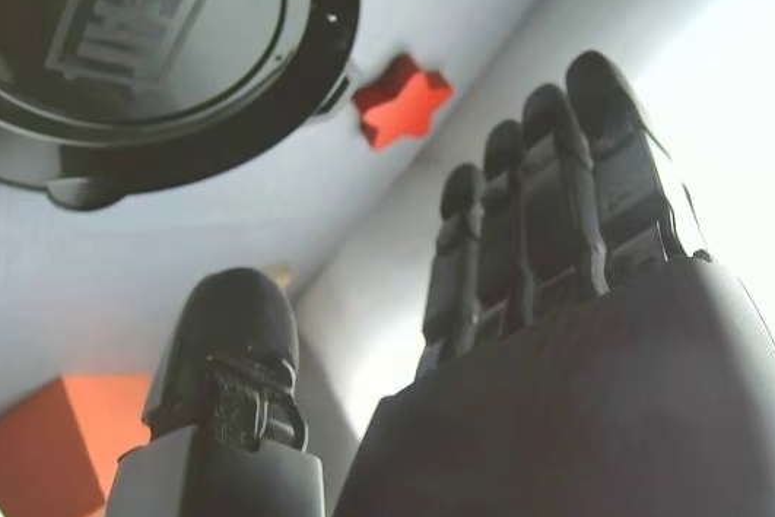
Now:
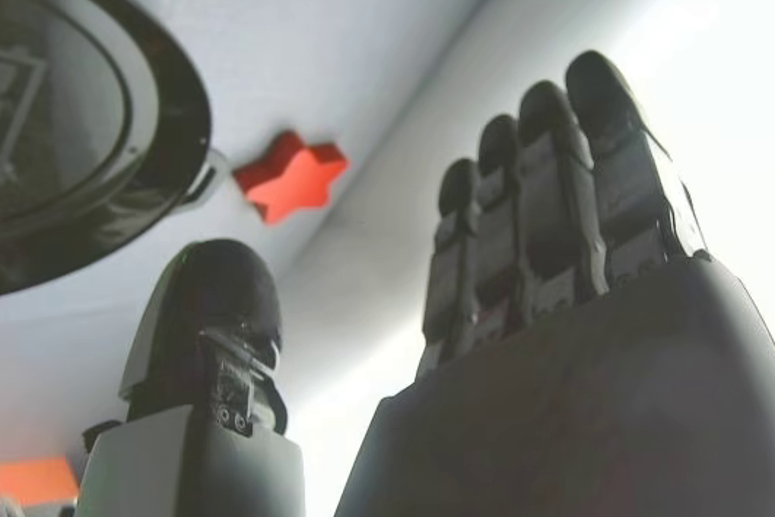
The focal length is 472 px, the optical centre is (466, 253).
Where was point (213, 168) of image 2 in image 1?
[347, 80]
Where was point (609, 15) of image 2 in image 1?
out of view
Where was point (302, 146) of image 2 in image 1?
[417, 70]
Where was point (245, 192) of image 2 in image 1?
[362, 113]
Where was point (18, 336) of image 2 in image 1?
[146, 246]
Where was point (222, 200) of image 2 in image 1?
[343, 119]
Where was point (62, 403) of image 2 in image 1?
[167, 322]
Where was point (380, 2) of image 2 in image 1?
out of view
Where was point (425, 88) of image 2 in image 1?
[531, 17]
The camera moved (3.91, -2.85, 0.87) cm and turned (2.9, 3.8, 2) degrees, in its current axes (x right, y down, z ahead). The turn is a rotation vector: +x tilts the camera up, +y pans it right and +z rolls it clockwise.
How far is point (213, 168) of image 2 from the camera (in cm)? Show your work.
Same point in image 1: (347, 80)
Lens distortion: small
Corrected for the turn = (347, 80) rotated by (-2.9, -3.8, -2) degrees = (310, 108)
Disparity in x = 310 - 213 = 97 px
Pixels from centre = 310 - 466 = -156 px
Depth = (focal length * move right - pixels from centre * move ahead) / disparity = (472 * 3.91 - (-156) * 0.87) / 97 = (1845.52 - (-135.72)) / 97 = 1981.24 / 97 = 20.4 cm
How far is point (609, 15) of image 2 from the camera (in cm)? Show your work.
Same point in image 1: out of view, so can't triangulate
Estimated depth ~ 23.3 cm
